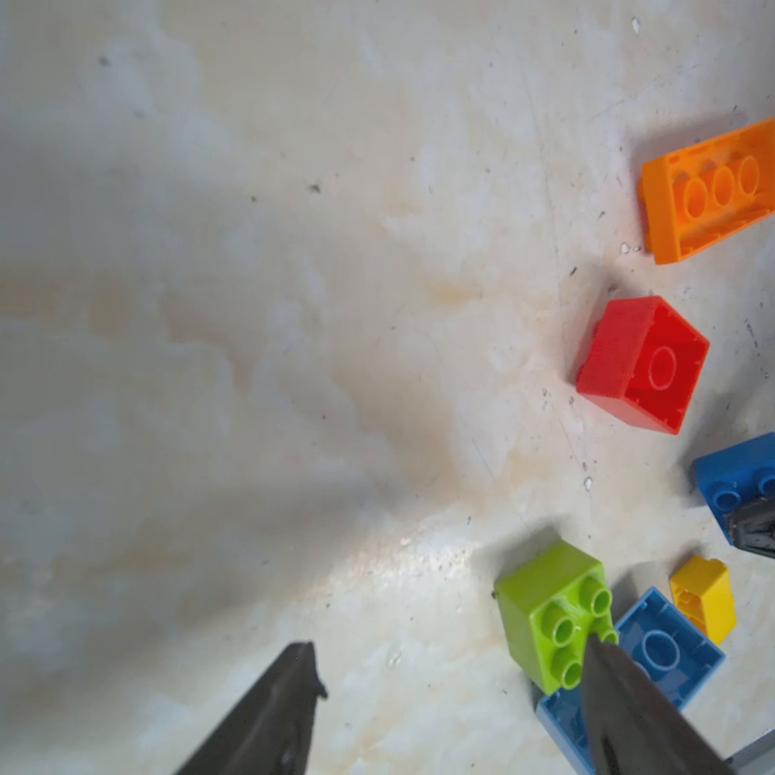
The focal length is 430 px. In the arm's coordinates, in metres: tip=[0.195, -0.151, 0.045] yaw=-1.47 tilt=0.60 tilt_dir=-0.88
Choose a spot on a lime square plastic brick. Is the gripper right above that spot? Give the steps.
Lime square plastic brick: at (546, 608)
Where the gripper would land: (381, 582)
Error right in the picture ≈ 0.045 m
Error up in the picture ≈ -0.012 m
Picture right, in the arm's axes = (cos(yaw), sin(yaw)) = (cos(-1.47), sin(-1.47)) = (0.101, -0.995)
Picture up, in the arm's axes = (-sin(yaw), cos(yaw)) = (0.995, 0.101)
Move = error right × picture right + error up × picture up = 0.045 × (0.101, -0.995) + (-0.012) × (0.995, 0.101) = (-0.007, -0.046) m
Goal = tip + move = (0.195, -0.151) + (-0.007, -0.046) = (0.188, -0.197) m
Length of the move = √((-0.007)² + (-0.046)²) = 0.047 m
Lined up (within 0.02 m)? 0.047 ≥ 0.02, so no
